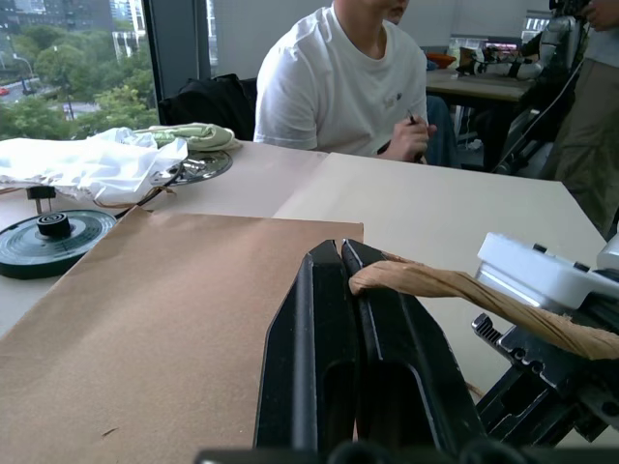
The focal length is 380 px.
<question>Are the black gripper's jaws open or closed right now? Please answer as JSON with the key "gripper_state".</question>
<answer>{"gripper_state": "closed"}</answer>
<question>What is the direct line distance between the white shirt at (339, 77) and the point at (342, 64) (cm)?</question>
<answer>roughly 3 cm</answer>
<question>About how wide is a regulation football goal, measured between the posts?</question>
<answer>A full-size football goal is about 7.32 metres wide between the posts.</answer>
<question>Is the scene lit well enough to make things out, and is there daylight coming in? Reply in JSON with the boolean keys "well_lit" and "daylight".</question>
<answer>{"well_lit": true, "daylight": true}</answer>
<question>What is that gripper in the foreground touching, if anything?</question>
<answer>It is touching a twisted brown strand that looks like paper cord.</answer>
